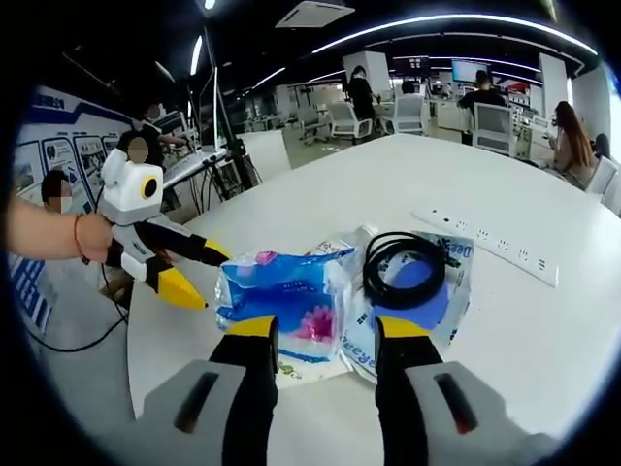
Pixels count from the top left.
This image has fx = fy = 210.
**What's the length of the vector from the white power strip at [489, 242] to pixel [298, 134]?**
approximately 200.9 inches

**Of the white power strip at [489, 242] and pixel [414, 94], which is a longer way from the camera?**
pixel [414, 94]

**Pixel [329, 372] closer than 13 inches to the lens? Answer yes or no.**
yes

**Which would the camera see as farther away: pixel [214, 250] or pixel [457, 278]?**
pixel [214, 250]

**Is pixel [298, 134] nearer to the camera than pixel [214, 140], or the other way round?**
pixel [214, 140]

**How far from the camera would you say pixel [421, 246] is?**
approximately 9.8 inches

